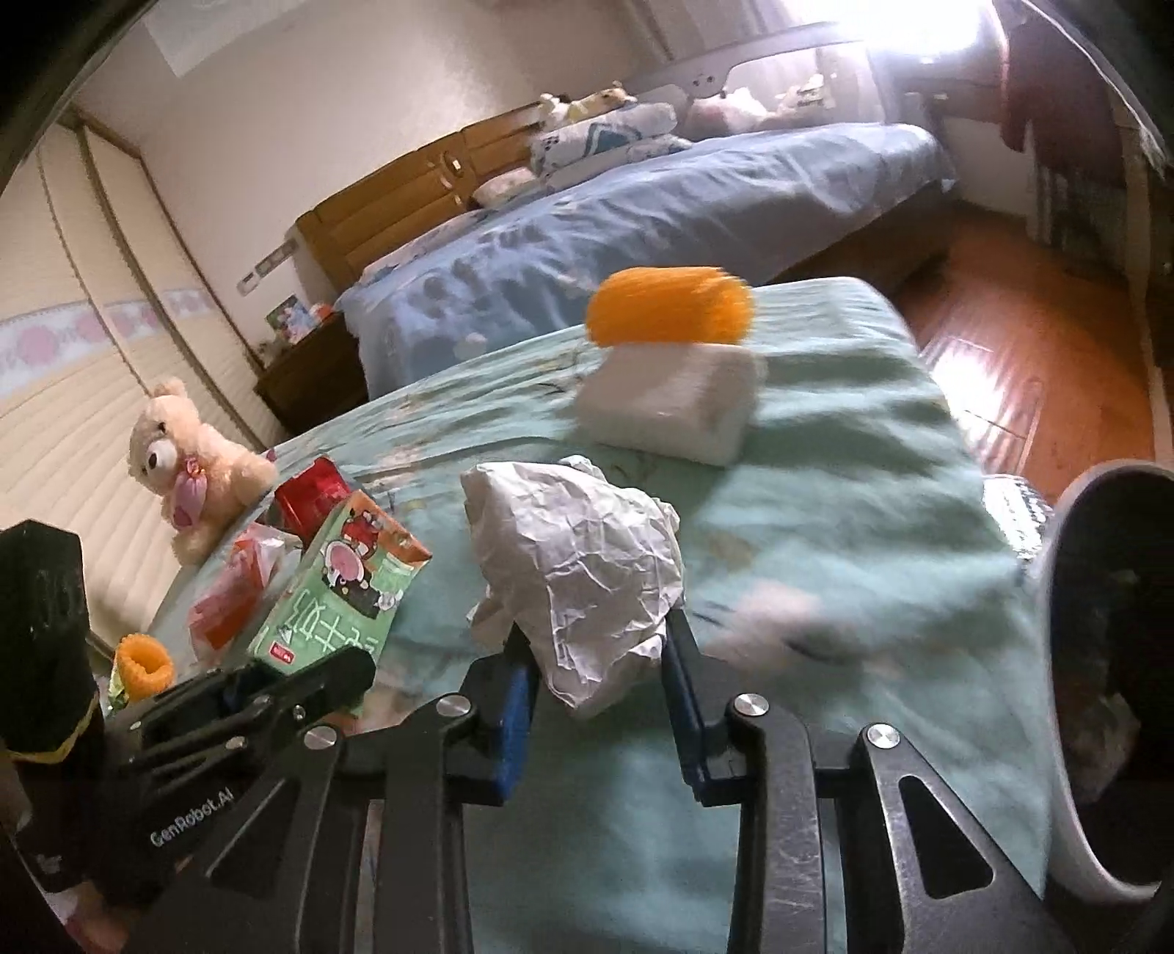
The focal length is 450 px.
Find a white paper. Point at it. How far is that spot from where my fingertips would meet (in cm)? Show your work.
Where the fingertips would meet: at (599, 629), depth ~ 12.9 cm
White paper: at (580, 558), depth ~ 10.0 cm
Ahead = object depth - fingertip depth = 10.0 - 12.9 = -2.9 cm
Right of the fingertips ~ -0.4 cm
Down from the fingertips ~ -2.5 cm
Straight-line distance = sqrt(ahead**2 + right**2 + down**2) = sqrt((-2.9)**2 + (-0.4)**2 + (-2.5)**2) = 3.8 cm
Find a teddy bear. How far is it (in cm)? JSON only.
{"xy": [205, 501], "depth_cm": 39.1}
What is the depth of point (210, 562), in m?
0.391
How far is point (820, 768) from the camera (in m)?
0.063
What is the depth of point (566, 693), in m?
0.097
